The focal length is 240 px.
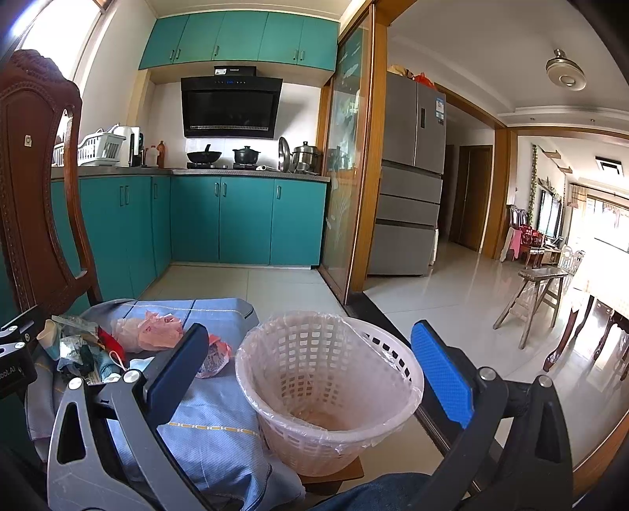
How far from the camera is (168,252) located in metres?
1.687

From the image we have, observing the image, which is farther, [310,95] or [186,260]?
[310,95]

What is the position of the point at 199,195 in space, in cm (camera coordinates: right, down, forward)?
(-86.6, -46.5, 169.6)

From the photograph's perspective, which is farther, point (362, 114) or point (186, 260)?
point (186, 260)

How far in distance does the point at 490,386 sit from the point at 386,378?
327 millimetres

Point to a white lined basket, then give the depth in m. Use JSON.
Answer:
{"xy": [330, 389], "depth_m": 0.460}

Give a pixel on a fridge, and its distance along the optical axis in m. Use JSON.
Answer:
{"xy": [409, 173], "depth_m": 1.847}

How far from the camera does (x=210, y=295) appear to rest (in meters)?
1.449

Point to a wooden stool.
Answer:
[539,291]

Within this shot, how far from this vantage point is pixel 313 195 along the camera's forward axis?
6.253 ft

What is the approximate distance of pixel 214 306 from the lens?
1.758 ft

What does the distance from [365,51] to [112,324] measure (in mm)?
1889

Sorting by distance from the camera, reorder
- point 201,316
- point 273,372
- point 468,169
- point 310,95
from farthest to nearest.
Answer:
1. point 468,169
2. point 310,95
3. point 201,316
4. point 273,372

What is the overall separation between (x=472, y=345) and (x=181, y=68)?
3.084 metres

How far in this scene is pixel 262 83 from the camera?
163.0cm

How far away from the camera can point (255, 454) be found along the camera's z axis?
0.683 ft

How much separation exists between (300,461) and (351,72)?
80.78 inches

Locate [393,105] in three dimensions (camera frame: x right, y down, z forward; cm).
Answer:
(67.6, -123.9, 164.4)

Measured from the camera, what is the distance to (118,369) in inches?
10.23

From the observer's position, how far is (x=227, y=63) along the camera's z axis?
151.7 centimetres
